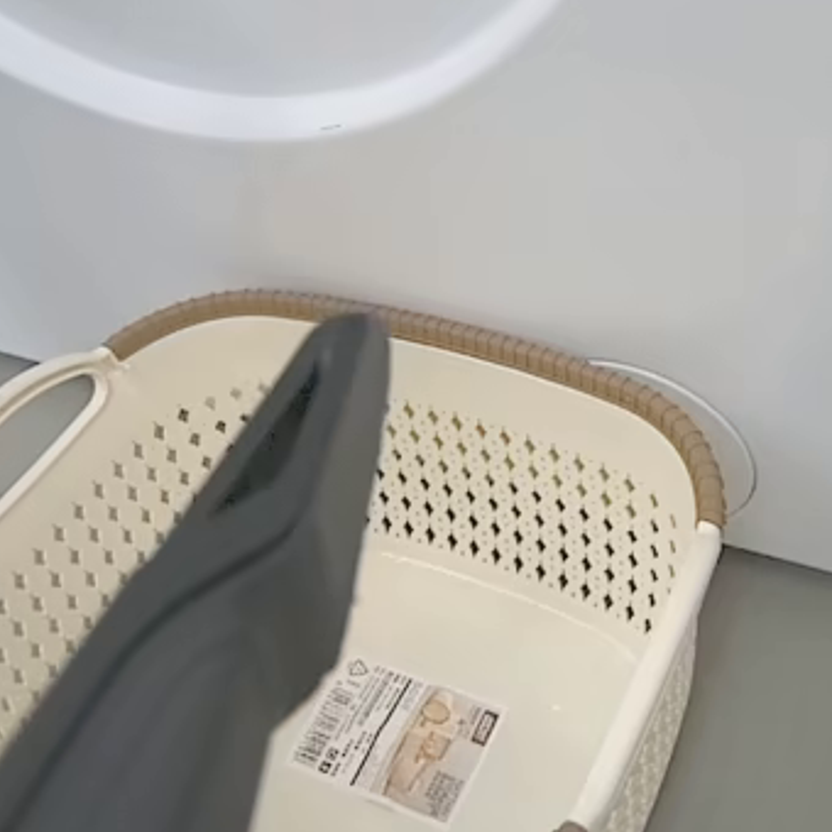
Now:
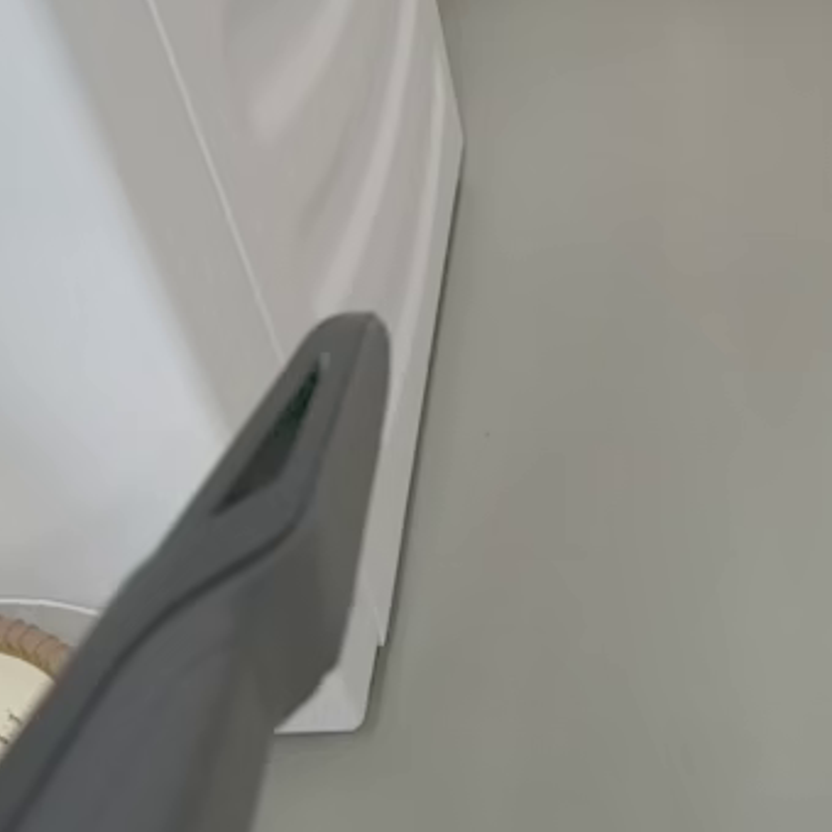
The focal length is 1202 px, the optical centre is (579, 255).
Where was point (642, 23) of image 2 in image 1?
out of view
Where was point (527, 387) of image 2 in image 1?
out of view
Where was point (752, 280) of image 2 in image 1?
out of view
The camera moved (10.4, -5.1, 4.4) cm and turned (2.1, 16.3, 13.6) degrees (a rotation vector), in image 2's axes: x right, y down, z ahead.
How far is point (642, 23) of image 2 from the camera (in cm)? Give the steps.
Same point in image 1: out of view, so can't triangulate
Estimated depth ≈ 99.2 cm
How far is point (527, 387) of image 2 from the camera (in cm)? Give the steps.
Same point in image 1: out of view, so can't triangulate
Estimated depth ≈ 69.3 cm
